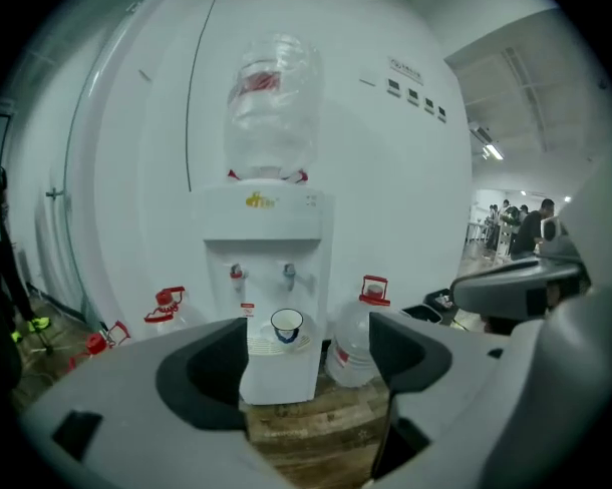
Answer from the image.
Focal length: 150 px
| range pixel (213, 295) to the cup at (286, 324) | 20 cm. |
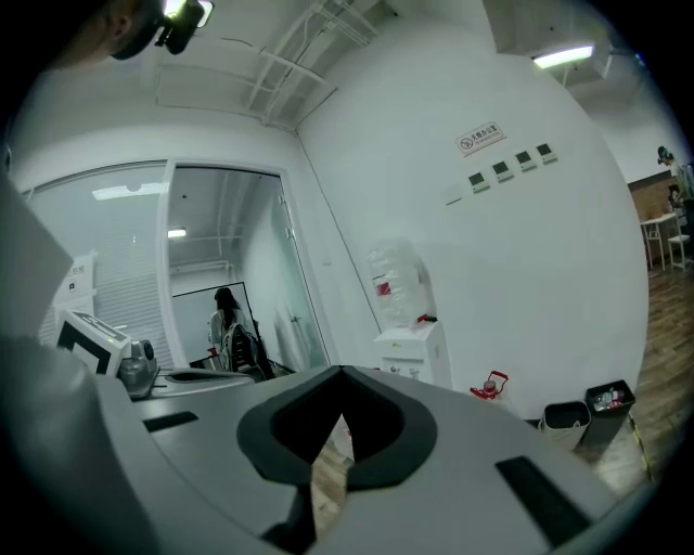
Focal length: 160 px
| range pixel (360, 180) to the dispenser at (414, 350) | 112 cm. |
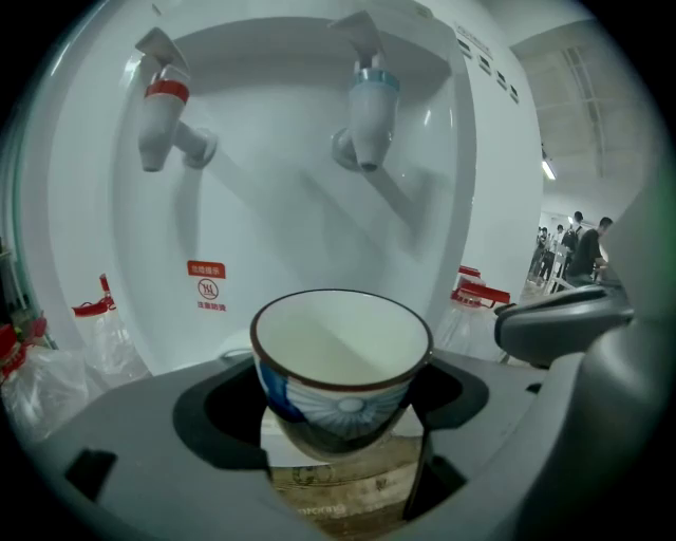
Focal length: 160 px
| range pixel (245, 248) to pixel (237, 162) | 6 cm. |
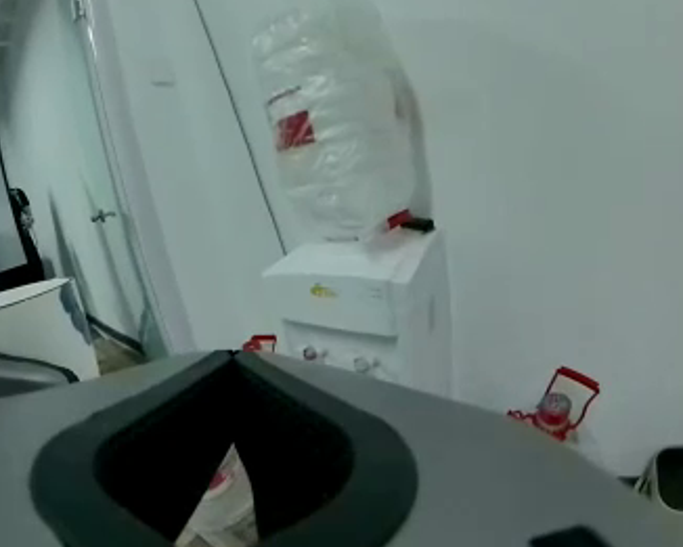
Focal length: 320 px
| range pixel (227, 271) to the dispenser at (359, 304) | 68 cm. |
